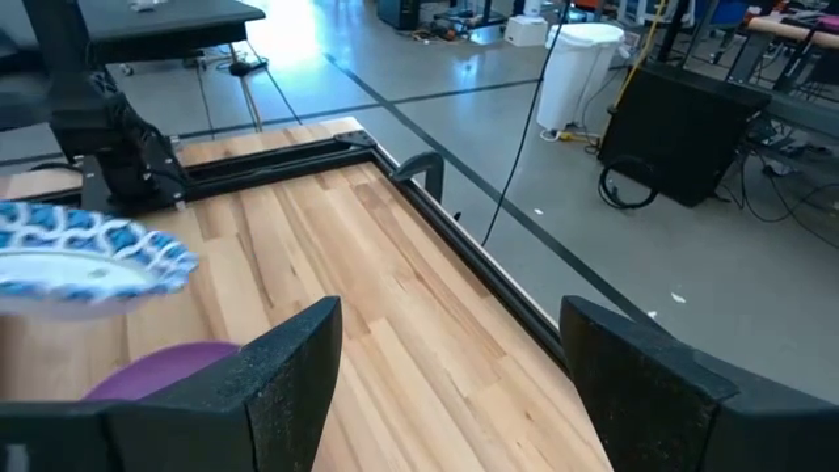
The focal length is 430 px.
You're trying to reach the purple plate near (171, 365). Move left or right? Tell me briefly.
Left, as far as I can tell.

How far into the scene is the purple plate near (171, 365), counting from the camera? Tell me briefly.
I'd estimate 41.3 centimeters.

